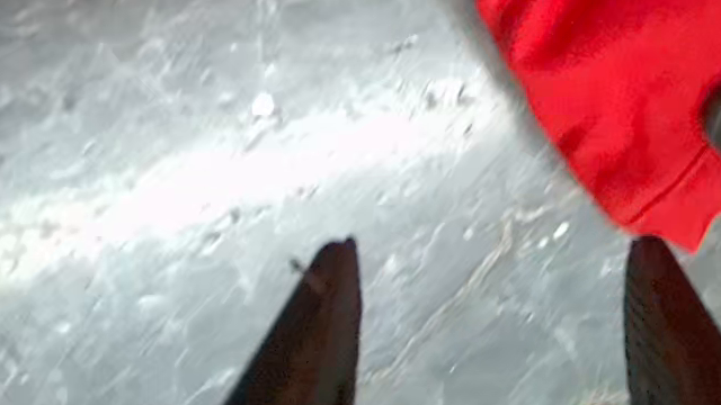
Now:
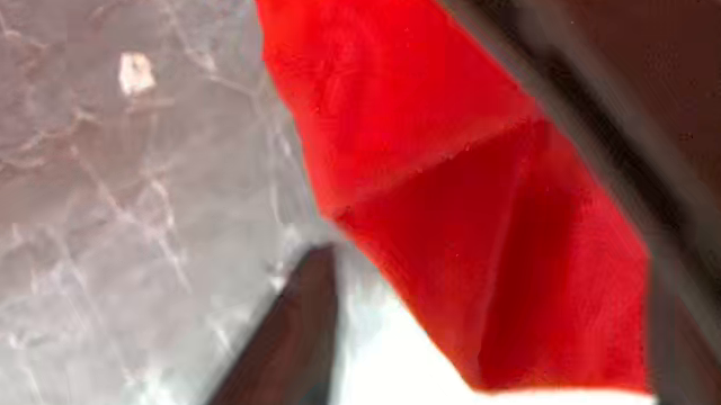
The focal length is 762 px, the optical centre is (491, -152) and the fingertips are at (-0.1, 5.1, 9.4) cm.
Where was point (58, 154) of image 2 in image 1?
[55, 22]
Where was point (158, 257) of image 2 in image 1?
[152, 99]
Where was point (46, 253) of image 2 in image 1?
[38, 107]
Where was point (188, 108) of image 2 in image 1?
out of view
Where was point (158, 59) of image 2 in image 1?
out of view
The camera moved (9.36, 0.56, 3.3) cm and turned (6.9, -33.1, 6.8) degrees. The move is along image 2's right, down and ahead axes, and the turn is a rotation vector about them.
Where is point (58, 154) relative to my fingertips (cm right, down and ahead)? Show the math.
Same point in image 1: (55, 22)
Lens distortion: small
With the camera's turn undone = (55, 22) rotated by (-6.9, 33.1, -6.8) degrees = (555, 116)
Disparity in x = 555 - 58 = 497 px
Pixels from centre = 555 - 491 = 64 px
Depth = (focal length · move right - pixels from centre · move ahead) / disparity = (762 · 9.36 - 64 · 3.3) / 497 = (7132.32 - 211.2) / 497 = 6921.12 / 497 = 13.9 cm
Right of the camera ≈ -7.9 cm
Down from the camera ≈ 5.2 cm
Offset = (right, down, depth) - fingertips = (-7.9, 5.2, 13.9) - (-0.1, 5.1, 9.4) = (-7.8, 0.1, 4.5) cm
Between the fingers? no
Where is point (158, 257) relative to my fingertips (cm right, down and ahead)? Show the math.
Same point in image 1: (152, 99)
Lens distortion: small
With the camera's turn undone = (152, 99) rotated by (-6.9, 33.1, -6.8) degrees = (645, 198)
Disparity in x = 645 - 158 = 487 px
Pixels from centre = 645 - 491 = 154 px
Depth = (focal length · move right - pixels from centre · move ahead) / disparity = (762 · 9.36 - 154 · 3.3) / 487 = (7132.32 - 508.2) / 487 = 6624.12 / 487 = 13.6 cm
Right of the camera ≈ -6.0 cm
Down from the camera ≈ 6.8 cm
Offset = (right, down, depth) - fingertips = (-6.0, 6.8, 13.6) - (-0.1, 5.1, 9.4) = (-5.9, 1.7, 4.2) cm
Between the fingers? no
